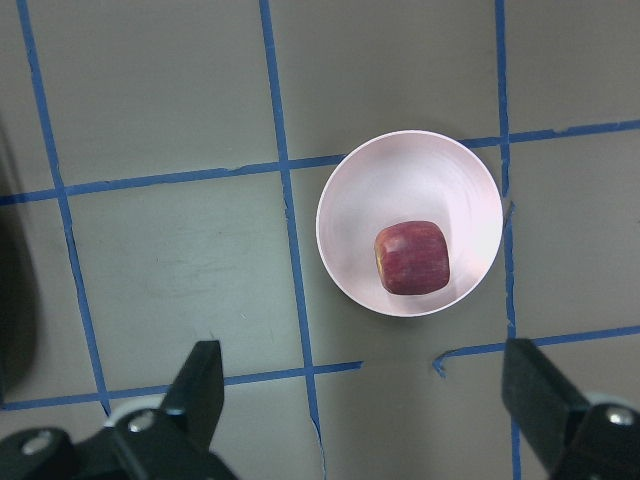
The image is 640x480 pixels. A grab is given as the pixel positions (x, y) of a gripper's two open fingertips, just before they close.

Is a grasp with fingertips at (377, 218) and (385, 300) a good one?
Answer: No

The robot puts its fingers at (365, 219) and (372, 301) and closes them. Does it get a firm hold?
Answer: No

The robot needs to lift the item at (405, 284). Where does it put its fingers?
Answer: [[367, 263], [452, 253]]

